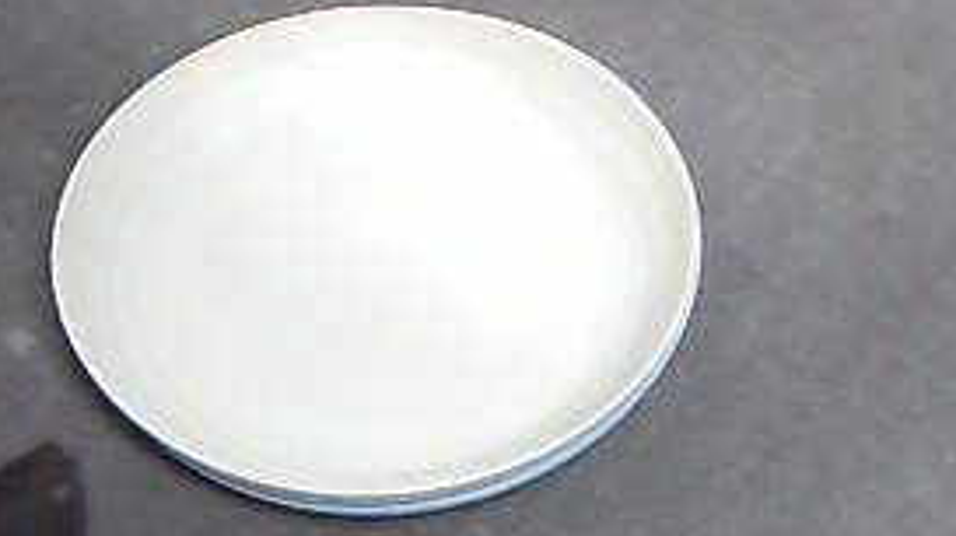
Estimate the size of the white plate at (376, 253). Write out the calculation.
True size ≈ 21.1 cm
Edges: (54, 260), (698, 260)
Apparent size = 698 - 54 = 644 px
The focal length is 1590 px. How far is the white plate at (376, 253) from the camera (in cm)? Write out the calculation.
Distance from the camera = focal length * true size / apparent size = 1590 * 21.1 / 644 = 52.1 cm
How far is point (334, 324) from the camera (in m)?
0.520
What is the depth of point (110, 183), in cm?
54.2
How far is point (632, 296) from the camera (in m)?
0.530
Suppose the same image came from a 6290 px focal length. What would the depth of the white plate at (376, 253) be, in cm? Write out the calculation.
Distance from the camera = focal length * true size / apparent size = 6290 * 21.1 / 644 = 206.1 cm
